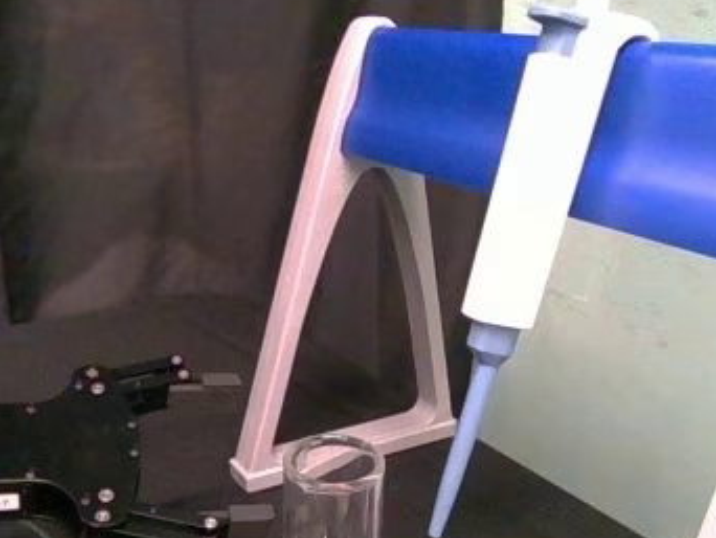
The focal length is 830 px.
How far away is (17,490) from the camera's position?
0.302m

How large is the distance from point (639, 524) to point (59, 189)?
0.656m

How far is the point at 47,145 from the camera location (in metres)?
0.714

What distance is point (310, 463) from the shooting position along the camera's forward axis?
0.138m

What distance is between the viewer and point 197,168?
0.797 metres

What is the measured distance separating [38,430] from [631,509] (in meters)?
0.696

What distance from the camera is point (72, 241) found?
756 mm

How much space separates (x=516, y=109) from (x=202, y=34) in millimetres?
502

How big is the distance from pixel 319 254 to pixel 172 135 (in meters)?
0.349

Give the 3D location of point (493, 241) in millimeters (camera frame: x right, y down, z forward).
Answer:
(51, -10, 328)

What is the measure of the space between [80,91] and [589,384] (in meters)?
0.578

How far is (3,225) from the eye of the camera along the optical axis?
70.6 centimetres

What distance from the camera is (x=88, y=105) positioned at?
0.725 meters

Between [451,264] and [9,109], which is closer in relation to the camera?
[9,109]

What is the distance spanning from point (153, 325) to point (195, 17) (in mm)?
281

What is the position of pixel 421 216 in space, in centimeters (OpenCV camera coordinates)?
(3.8, -3.1, 51.7)

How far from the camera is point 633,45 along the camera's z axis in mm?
328

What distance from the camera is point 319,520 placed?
0.132 metres

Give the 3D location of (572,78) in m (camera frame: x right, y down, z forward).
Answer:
(0.076, -0.068, 0.315)

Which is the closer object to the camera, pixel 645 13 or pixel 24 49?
pixel 24 49

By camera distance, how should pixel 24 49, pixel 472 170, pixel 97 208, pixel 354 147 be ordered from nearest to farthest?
pixel 472 170
pixel 354 147
pixel 24 49
pixel 97 208

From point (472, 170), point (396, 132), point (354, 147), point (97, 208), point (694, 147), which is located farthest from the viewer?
point (97, 208)

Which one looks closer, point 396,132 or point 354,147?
point 396,132
